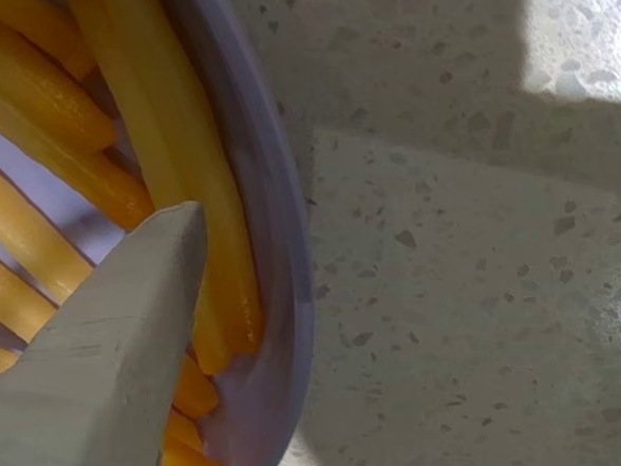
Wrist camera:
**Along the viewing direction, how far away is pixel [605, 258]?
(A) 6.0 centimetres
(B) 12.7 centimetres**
(B)

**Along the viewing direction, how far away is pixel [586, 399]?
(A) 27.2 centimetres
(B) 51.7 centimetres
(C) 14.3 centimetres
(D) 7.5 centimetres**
(C)

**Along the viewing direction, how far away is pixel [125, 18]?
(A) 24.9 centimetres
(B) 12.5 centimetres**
(B)

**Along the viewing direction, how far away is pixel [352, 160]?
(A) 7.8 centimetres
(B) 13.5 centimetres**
(B)

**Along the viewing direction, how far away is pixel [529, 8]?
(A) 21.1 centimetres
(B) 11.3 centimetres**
(B)

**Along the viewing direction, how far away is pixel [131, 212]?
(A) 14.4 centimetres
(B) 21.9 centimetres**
(A)

